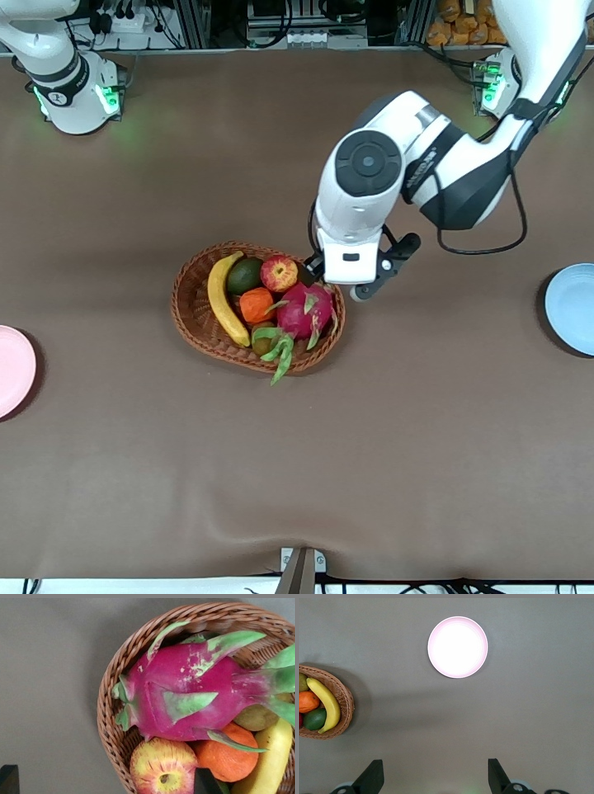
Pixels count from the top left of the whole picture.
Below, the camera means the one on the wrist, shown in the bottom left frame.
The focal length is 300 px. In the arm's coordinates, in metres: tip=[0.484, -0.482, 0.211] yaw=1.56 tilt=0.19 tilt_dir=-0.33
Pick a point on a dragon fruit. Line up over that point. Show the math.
Dragon fruit: pixel (193, 697)
Going straight down, the gripper lands at: (122, 703)
Offset right in the picture ≈ 0.060 m
Offset up in the picture ≈ 0.021 m
Picture right, in the arm's axes = (cos(yaw), sin(yaw)) = (cos(1.56), sin(1.56)) = (0.011, 1.000)
Picture up, in the arm's axes = (-sin(yaw), cos(yaw)) = (-1.000, 0.011)
Move = offset right * picture right + offset up * picture up = 0.060 * (0.011, 1.000) + 0.021 * (-1.000, 0.011) = (-0.020, 0.060) m
New position = tip + move = (0.484, -0.482) + (-0.020, 0.060) = (0.464, -0.422) m
Length of the move = sqrt((-0.020)^2 + 0.060^2) = 0.063 m
Already lined up (within 0.02 m)? 0.063 >= 0.02, so no
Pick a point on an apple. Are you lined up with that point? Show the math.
Apple: pixel (163, 771)
Going straight down, the gripper lands at: (122, 703)
Offset right in the picture ≈ 0.040 m
Offset up in the picture ≈ -0.065 m
Picture right, in the arm's axes = (cos(yaw), sin(yaw)) = (cos(1.56), sin(1.56)) = (0.011, 1.000)
Picture up, in the arm's axes = (-sin(yaw), cos(yaw)) = (-1.000, 0.011)
Move = offset right * picture right + offset up * picture up = 0.040 * (0.011, 1.000) + (-0.065) * (-1.000, 0.011) = (0.065, 0.039) m
New position = tip + move = (0.484, -0.482) + (0.065, 0.039) = (0.549, -0.443) m
Length of the move = sqrt(0.065^2 + 0.039^2) = 0.076 m
Lined up (within 0.02 m)? 0.076 >= 0.02, so no
